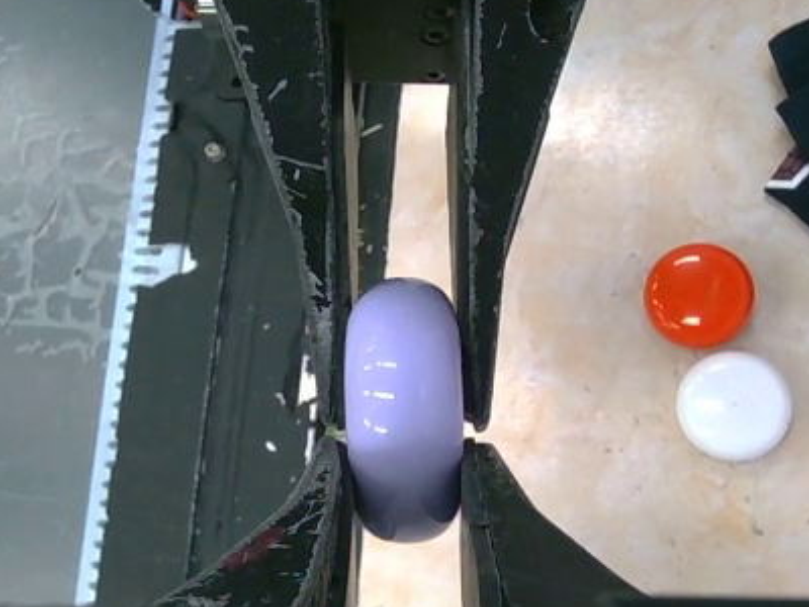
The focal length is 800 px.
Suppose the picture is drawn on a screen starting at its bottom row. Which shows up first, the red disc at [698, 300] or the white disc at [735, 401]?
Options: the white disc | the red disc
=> the white disc
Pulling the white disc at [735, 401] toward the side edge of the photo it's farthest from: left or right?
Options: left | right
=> left
